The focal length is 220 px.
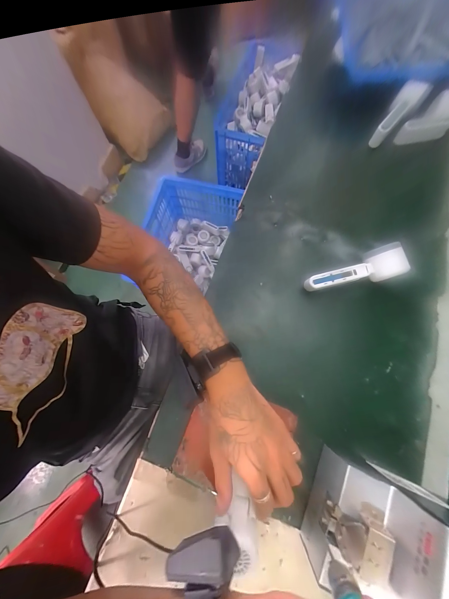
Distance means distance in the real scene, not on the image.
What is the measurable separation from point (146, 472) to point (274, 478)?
20.7 cm

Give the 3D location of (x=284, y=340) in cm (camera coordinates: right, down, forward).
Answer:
(10.9, 7.4, 39.6)

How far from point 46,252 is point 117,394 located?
311 mm

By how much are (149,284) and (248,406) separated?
21.1 cm

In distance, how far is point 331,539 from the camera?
0.814ft

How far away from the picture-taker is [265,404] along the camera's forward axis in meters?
0.292

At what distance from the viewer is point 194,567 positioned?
0.197 metres

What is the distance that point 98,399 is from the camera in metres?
0.419

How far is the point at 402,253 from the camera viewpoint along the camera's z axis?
352 millimetres

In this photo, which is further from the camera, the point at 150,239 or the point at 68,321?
the point at 150,239

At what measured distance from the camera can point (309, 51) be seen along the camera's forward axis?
54.5cm

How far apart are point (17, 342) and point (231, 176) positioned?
3.641ft

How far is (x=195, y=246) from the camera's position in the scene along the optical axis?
98.2cm

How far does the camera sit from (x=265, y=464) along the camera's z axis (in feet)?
0.788

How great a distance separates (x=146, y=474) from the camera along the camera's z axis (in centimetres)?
33.3

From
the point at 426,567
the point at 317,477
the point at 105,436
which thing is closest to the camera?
the point at 426,567

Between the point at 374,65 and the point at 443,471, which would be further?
the point at 374,65

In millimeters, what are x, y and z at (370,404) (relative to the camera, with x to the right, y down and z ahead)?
(232, 166, 346)

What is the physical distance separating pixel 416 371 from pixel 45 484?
1407 millimetres

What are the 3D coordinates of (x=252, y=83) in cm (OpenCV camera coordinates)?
(11.1, -85.0, 86.1)

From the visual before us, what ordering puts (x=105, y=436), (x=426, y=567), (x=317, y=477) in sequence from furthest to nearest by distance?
(x=105, y=436)
(x=317, y=477)
(x=426, y=567)

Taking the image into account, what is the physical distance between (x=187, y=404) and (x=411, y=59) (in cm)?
84.2
